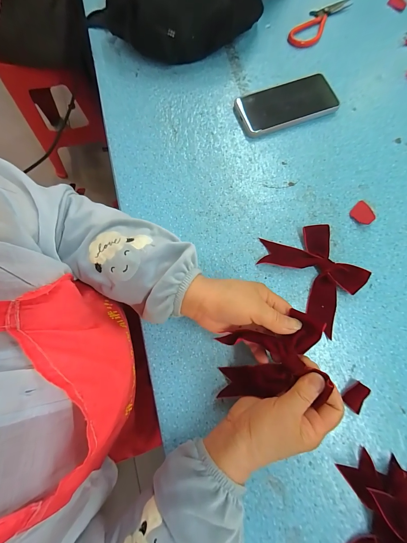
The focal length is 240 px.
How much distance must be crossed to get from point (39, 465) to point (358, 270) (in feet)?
1.288

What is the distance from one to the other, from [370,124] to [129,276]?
1.510 feet

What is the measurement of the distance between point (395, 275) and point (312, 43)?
440 mm

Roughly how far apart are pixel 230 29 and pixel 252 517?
68.8 cm

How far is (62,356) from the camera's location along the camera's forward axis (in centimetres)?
20.6

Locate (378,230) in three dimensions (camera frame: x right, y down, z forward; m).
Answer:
(0.260, -0.061, 0.362)

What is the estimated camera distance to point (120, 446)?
1.234 feet

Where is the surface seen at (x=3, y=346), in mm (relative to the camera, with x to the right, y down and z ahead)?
(-149, 56, 181)

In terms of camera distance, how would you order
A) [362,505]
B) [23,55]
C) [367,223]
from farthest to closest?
[23,55] → [367,223] → [362,505]

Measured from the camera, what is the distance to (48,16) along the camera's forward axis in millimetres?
631

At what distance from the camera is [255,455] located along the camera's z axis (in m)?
0.230

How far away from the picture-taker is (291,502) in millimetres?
280

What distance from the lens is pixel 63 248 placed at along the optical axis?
0.275m

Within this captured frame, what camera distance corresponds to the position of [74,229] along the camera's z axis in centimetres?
27.5

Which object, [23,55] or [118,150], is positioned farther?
[23,55]

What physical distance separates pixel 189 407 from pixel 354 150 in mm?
458

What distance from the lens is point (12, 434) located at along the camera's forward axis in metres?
0.175

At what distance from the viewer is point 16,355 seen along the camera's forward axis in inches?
7.31

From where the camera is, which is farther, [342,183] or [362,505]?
[342,183]

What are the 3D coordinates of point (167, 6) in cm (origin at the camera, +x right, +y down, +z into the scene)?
(-5.5, -40.1, 36.7)

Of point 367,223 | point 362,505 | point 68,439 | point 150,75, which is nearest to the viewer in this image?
point 68,439

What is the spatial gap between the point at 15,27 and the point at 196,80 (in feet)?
2.034
